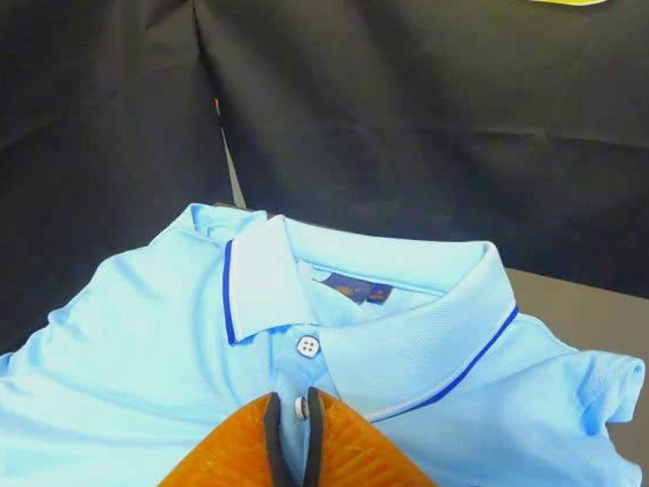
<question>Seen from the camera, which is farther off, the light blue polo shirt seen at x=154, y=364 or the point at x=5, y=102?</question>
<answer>I think the point at x=5, y=102.</answer>
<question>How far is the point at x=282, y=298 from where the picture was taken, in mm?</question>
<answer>I'd estimate 193 millimetres.</answer>
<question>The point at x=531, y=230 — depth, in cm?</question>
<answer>Around 66.1 centimetres.</answer>
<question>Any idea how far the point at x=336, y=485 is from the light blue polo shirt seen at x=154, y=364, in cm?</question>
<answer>I get 12.7 centimetres.</answer>
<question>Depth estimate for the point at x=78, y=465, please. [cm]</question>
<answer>The depth is 11.2 centimetres.</answer>
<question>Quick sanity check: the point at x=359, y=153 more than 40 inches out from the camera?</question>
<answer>No</answer>
